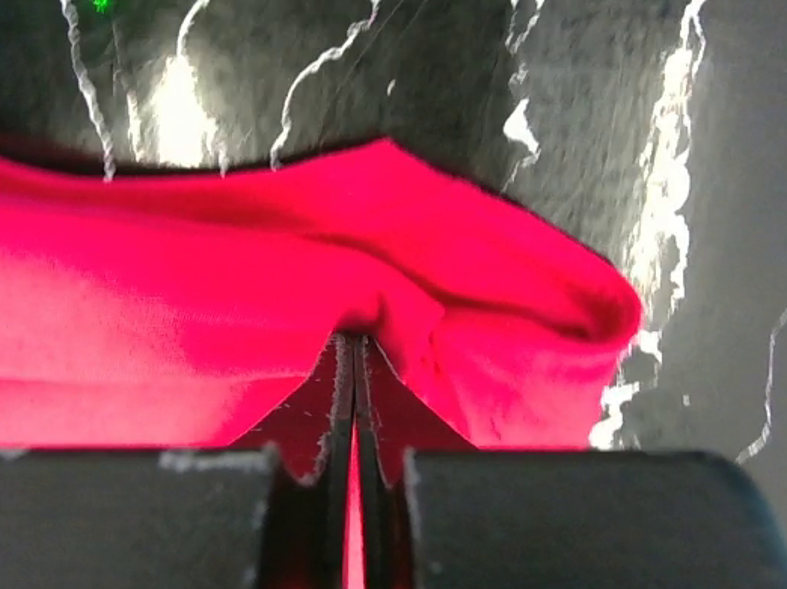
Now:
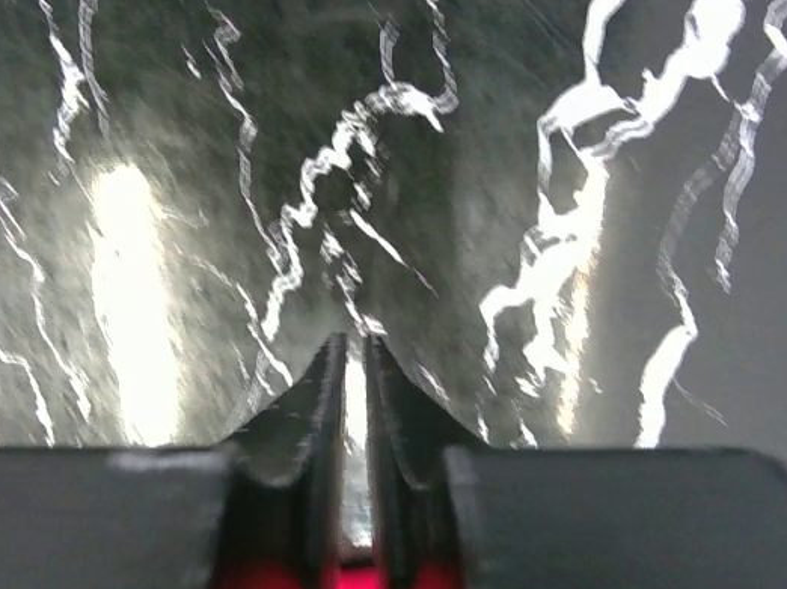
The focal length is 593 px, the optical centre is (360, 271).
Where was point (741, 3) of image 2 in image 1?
out of view
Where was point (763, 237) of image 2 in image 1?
out of view
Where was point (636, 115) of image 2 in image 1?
out of view
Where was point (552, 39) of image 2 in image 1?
out of view
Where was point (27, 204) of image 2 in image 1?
out of view
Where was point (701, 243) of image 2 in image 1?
out of view
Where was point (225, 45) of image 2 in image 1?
out of view
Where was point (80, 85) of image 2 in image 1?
out of view
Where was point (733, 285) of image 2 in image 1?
out of view
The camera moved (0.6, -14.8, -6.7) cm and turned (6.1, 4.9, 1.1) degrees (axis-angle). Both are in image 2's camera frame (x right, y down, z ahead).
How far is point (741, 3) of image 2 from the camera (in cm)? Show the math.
Match in image 1: out of view, so can't triangulate
Depth ≈ 14.2 cm
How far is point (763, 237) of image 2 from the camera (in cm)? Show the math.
Match in image 1: out of view, so can't triangulate
Depth ≈ 16.3 cm
